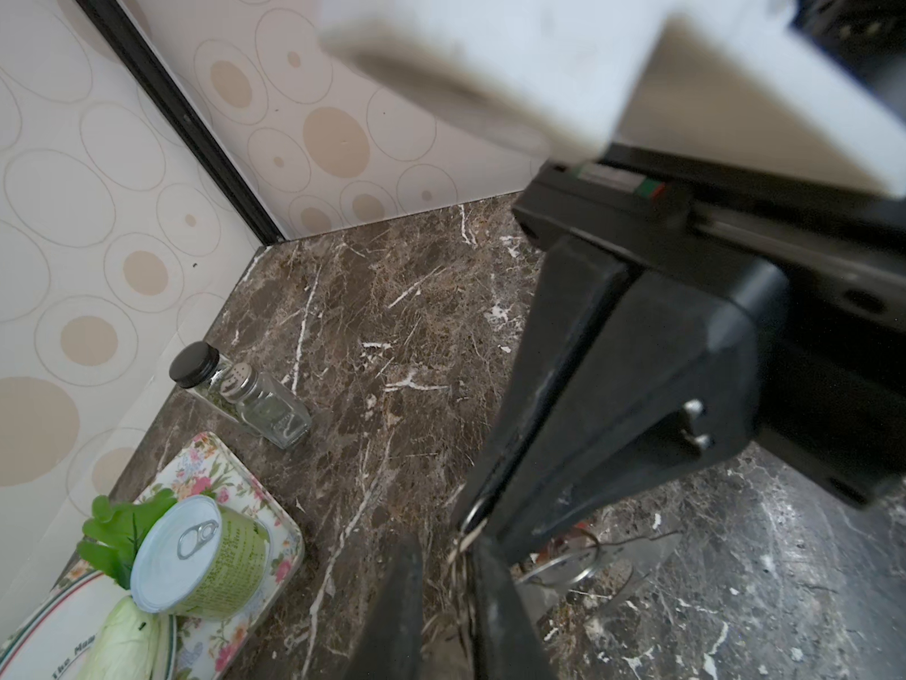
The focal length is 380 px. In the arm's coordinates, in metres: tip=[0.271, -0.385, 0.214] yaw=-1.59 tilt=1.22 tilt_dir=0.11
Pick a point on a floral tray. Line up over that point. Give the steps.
Floral tray: pixel (206, 471)
Where the gripper would land: (547, 645)
Gap right in the image ≈ -0.330 m
Gap up in the image ≈ 0.153 m
Image right, in the arm's axes = (cos(yaw), sin(yaw)) = (cos(-1.59), sin(-1.59)) = (-0.019, -1.000)
Image up, in the arm's axes = (-sin(yaw), cos(yaw)) = (1.000, -0.019)
Move = gap right * image right + gap up * image up = -0.330 * (-0.019, -1.000) + 0.153 * (1.000, -0.019) = (0.159, 0.327) m
Target = tip + move = (0.271, -0.385) + (0.159, 0.327) = (0.430, -0.058) m
Length of the move = sqrt(0.159^2 + 0.327^2) = 0.364 m
Lined up before the move (within 0.02 m)? 0.364 >= 0.02, so no
